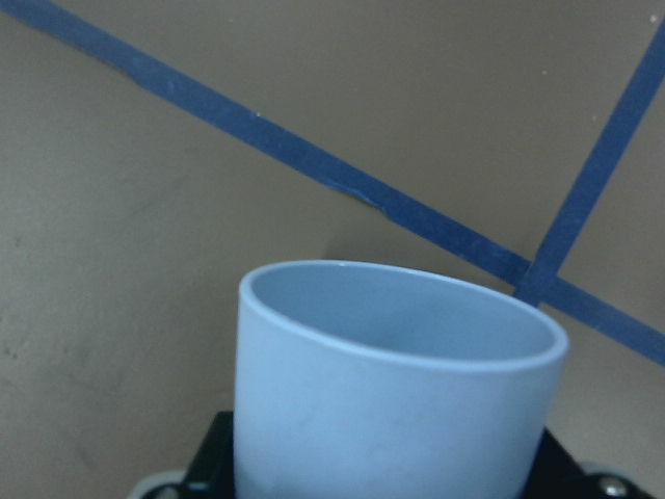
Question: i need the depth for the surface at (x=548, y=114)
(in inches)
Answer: 6.2 in

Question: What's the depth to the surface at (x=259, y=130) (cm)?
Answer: 15.5 cm

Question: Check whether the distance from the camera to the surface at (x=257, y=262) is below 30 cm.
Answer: yes

